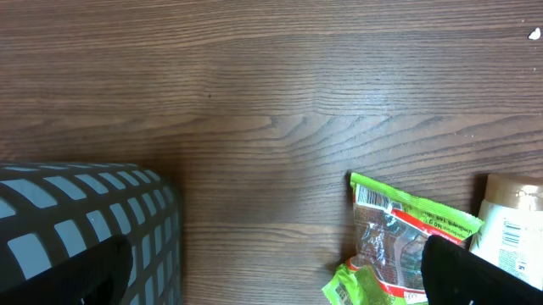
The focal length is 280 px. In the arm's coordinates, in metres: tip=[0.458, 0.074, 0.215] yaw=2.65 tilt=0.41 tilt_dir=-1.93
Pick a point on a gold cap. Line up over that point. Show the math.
Gold cap: at (513, 191)
Where the gripper would land: (283, 173)
Gap right in the image ≈ 0.223 m
Gap up in the image ≈ -0.008 m
Image right, in the arm's axes = (cos(yaw), sin(yaw)) = (cos(2.65), sin(2.65)) = (-0.882, 0.472)
Image up, in the arm's axes = (-sin(yaw), cos(yaw)) = (-0.472, -0.882)
Move = gap right × image right + gap up × image up = 0.223 × (-0.882, 0.472) + (-0.008) × (-0.472, -0.882) = (-0.193, 0.112) m
New position = tip + move = (0.458, 0.074) + (-0.193, 0.112) = (0.265, 0.186) m
Distance to move = √((-0.193)² + 0.112²) = 0.223 m
Already lined up (within 0.02 m)? 0.223 ≥ 0.02, so no
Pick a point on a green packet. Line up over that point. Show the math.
Green packet: at (399, 217)
Where the gripper would land: (283, 173)
Gap right in the image ≈ 0.117 m
Gap up in the image ≈ -0.036 m
Image right, in the arm's axes = (cos(yaw), sin(yaw)) = (cos(2.65), sin(2.65)) = (-0.882, 0.472)
Image up, in the arm's axes = (-sin(yaw), cos(yaw)) = (-0.472, -0.882)
Move = gap right × image right + gap up × image up = 0.117 × (-0.882, 0.472) + (-0.036) × (-0.472, -0.882) = (-0.086, 0.087) m
New position = tip + move = (0.458, 0.074) + (-0.086, 0.087) = (0.372, 0.161) m
Distance to move = √((-0.086)² + 0.087²) = 0.122 m
Already lined up (within 0.02 m)? 0.122 ≥ 0.02, so no
